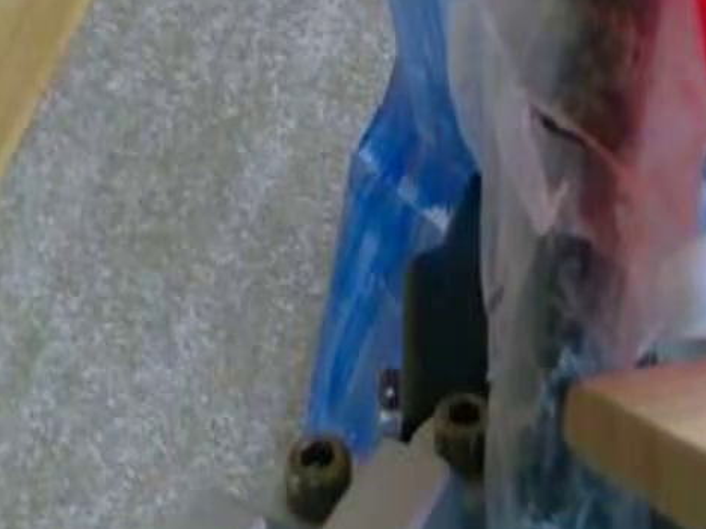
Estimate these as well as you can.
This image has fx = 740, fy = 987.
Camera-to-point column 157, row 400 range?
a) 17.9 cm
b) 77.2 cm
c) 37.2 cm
c) 37.2 cm
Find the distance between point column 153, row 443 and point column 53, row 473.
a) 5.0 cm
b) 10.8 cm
a) 5.0 cm
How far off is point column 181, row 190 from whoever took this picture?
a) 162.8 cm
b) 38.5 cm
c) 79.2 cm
b) 38.5 cm
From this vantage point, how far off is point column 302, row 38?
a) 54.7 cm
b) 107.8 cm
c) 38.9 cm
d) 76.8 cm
c) 38.9 cm
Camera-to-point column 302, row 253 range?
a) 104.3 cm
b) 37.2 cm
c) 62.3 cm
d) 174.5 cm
b) 37.2 cm
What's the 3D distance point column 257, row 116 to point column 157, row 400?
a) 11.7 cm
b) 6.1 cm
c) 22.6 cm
a) 11.7 cm
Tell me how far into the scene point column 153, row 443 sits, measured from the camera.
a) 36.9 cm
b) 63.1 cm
a) 36.9 cm
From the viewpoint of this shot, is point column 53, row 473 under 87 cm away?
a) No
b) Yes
b) Yes
